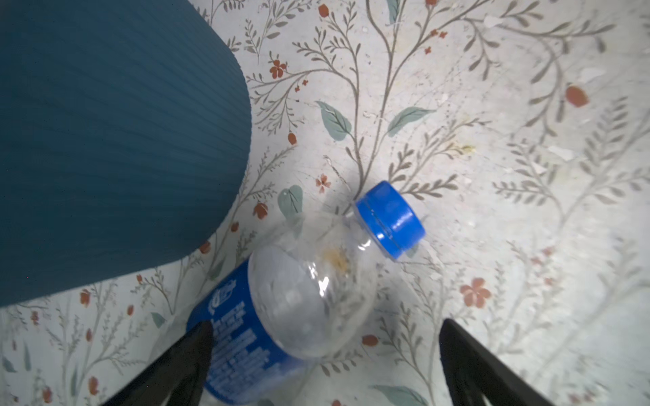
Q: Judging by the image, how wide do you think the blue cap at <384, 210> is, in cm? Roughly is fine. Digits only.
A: 2
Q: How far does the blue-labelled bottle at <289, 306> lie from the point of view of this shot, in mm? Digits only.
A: 90
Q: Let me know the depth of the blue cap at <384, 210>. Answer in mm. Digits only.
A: 92
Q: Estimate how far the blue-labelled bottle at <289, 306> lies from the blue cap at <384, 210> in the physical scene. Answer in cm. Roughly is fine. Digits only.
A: 5
